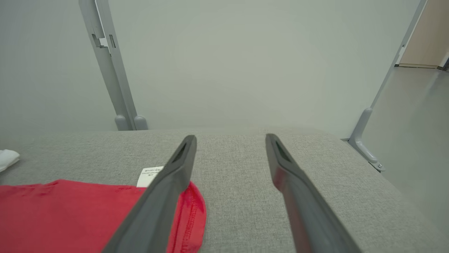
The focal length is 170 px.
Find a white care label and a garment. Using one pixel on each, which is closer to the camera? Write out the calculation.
White care label: pixel (148, 173), depth ≈ 22.9 cm
Garment: pixel (63, 215), depth ≈ 17.4 cm
Compare the depths: 17.4 < 22.9
Answer: garment
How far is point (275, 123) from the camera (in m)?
0.715
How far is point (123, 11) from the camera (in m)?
0.456
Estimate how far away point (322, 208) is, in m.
0.063
